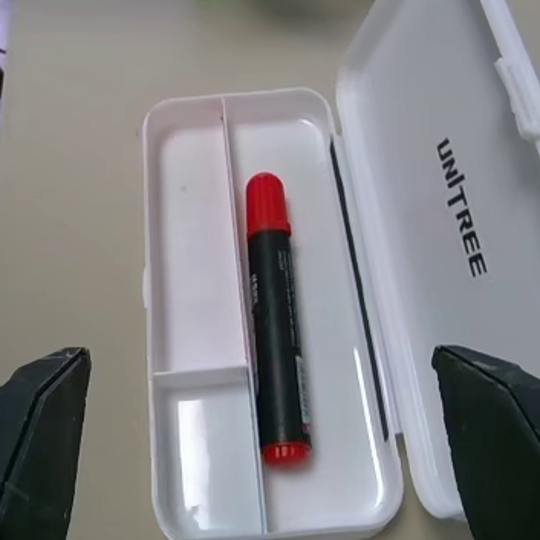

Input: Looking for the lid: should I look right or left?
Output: Right.
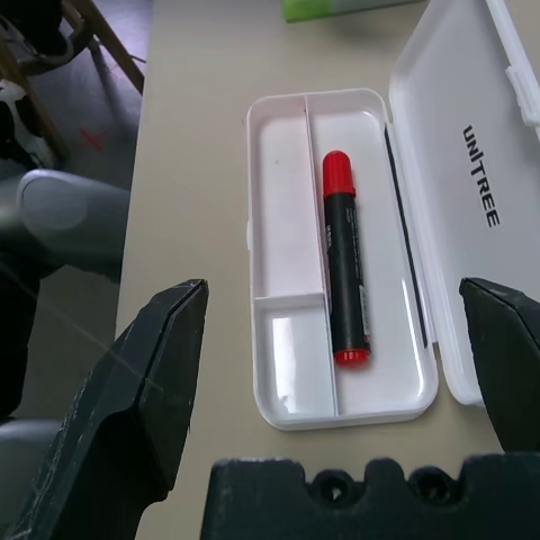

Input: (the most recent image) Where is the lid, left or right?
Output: Right.
